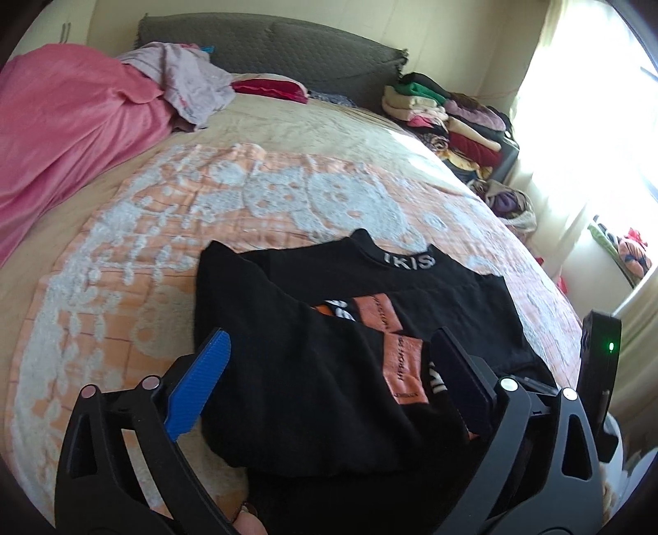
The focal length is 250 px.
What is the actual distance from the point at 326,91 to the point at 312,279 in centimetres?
184.5

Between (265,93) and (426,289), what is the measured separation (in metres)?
1.362

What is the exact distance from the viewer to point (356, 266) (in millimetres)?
292

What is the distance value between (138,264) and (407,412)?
29.0 centimetres

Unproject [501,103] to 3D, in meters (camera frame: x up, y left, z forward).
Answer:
(1.394, -1.523, 1.506)

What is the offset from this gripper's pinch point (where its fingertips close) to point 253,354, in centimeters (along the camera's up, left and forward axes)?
(-2.5, 4.9, 2.4)

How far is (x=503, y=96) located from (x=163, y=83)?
243.9cm

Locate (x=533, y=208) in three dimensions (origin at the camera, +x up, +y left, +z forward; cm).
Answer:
(37.2, -139.5, 128.4)

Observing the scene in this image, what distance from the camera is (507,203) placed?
1.306 meters

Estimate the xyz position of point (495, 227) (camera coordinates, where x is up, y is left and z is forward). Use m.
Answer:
(0.100, -0.476, 0.608)

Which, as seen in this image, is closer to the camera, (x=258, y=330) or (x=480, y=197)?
(x=258, y=330)

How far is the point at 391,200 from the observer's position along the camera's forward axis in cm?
49.6

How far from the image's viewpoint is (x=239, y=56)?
1283mm

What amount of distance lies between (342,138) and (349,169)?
1.022 feet

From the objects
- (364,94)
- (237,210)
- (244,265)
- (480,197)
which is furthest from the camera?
(364,94)

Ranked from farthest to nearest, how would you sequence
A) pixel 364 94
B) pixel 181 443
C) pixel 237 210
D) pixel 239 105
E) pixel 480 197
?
1. pixel 364 94
2. pixel 480 197
3. pixel 239 105
4. pixel 237 210
5. pixel 181 443

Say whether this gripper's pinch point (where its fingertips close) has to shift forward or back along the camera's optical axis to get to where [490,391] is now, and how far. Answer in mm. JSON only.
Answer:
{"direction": "back", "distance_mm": 68}

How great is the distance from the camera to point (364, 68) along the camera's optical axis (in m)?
1.507

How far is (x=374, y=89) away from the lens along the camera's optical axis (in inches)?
64.00

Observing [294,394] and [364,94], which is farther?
[364,94]

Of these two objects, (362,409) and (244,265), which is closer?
(362,409)

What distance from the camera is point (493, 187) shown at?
140.9 cm

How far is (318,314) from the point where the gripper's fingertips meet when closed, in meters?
0.077

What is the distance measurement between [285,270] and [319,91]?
1827 mm

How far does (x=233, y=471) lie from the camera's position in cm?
11.9

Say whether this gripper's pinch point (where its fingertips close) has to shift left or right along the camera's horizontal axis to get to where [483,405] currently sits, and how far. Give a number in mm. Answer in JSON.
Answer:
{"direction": "right", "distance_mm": 50}

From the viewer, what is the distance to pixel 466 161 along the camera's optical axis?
60.04 inches
